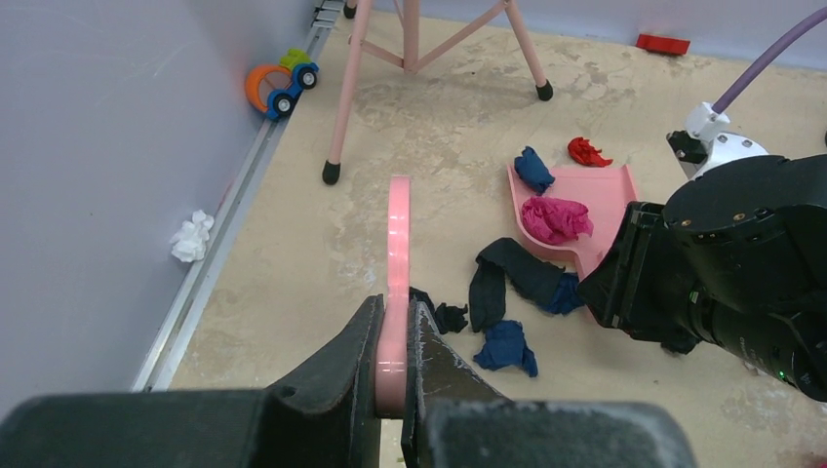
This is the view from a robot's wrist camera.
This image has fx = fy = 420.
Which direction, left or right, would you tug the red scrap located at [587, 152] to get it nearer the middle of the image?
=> Left.
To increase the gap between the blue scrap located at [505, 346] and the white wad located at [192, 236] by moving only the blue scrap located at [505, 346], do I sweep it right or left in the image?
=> Right.
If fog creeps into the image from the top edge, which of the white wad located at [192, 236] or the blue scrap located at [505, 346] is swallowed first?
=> The white wad.
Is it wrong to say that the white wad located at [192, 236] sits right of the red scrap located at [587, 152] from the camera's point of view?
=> Yes.
